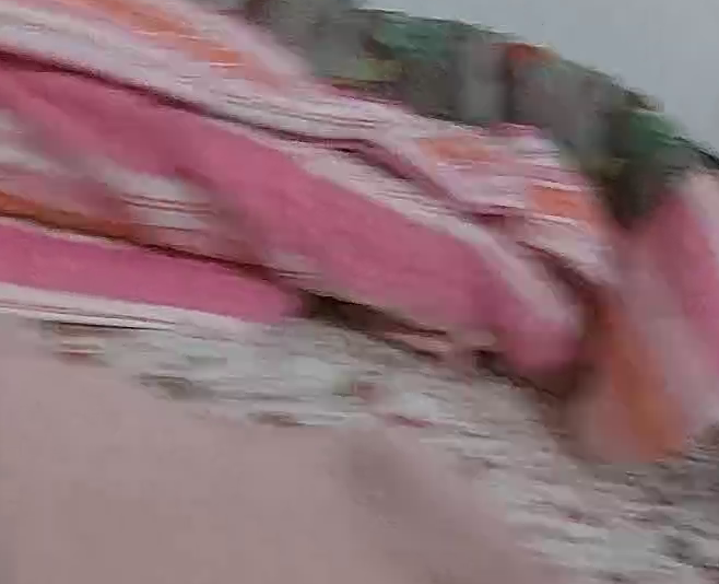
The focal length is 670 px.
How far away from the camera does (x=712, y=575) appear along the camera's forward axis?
463 millimetres

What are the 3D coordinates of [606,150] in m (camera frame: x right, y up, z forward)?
(0.260, 0.159, 0.670)

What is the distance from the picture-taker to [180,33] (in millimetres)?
466

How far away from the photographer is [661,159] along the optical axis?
62.7 cm

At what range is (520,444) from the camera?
527mm

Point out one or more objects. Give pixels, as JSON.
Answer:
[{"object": "pale pink knitted garment", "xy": [255, 569]}]

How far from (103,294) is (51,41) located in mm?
176

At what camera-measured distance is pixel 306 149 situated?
1.651 ft

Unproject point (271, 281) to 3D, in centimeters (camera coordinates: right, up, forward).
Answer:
(-6.8, 0.9, 52.4)

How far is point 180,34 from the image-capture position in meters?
0.47

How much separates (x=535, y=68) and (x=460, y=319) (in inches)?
11.30

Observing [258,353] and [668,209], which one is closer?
[258,353]

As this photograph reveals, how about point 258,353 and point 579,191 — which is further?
point 579,191

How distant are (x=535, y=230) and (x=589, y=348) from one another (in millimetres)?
138

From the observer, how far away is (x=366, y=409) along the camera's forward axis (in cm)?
45.4

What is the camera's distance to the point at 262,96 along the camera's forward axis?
48.1cm

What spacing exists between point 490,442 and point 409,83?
1.171 feet

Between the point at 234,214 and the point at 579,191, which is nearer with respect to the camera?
the point at 234,214
